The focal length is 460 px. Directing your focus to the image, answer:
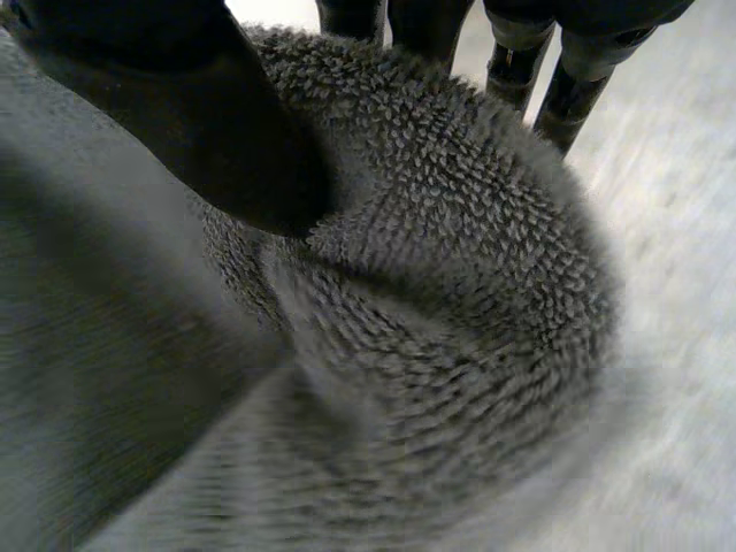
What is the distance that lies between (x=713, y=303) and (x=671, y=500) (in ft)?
0.807

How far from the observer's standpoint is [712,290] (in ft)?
1.842

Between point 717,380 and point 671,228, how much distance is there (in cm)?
21.9

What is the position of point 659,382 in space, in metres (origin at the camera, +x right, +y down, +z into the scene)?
(0.343, 0.128, 0.520)

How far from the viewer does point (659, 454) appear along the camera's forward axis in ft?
1.582

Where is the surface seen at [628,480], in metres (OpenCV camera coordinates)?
(0.283, 0.223, 0.480)

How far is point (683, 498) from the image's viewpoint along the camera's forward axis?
18.10 inches

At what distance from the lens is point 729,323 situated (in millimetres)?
535

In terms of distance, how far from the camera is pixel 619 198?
2.191ft

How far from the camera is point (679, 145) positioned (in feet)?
2.243

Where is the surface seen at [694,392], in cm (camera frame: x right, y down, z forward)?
(37.0, 13.5, 50.3)

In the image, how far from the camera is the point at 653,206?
2.117 feet

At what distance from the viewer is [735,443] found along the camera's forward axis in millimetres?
469

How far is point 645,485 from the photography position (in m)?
0.473

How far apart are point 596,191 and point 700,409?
33.6 cm
